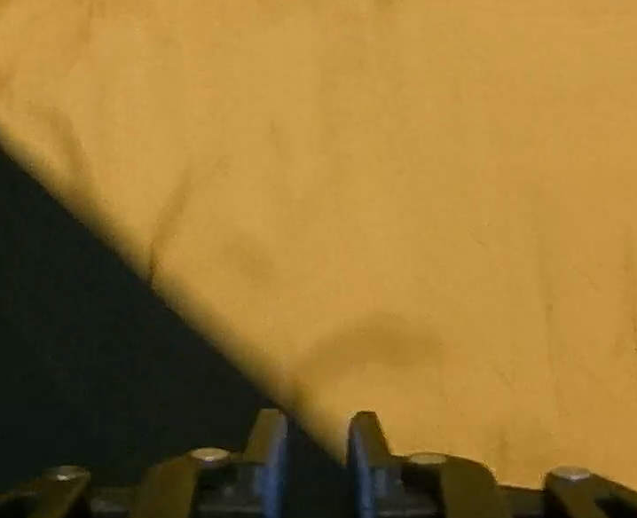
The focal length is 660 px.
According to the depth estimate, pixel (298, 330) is 9.0 inches from the camera.
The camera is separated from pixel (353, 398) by 8.3 inches.
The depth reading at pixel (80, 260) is 9.6 inches.
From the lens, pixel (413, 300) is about 9.3 inches away.
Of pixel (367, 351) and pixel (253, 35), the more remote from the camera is pixel (253, 35).
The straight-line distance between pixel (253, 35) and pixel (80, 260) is 6.7 inches.
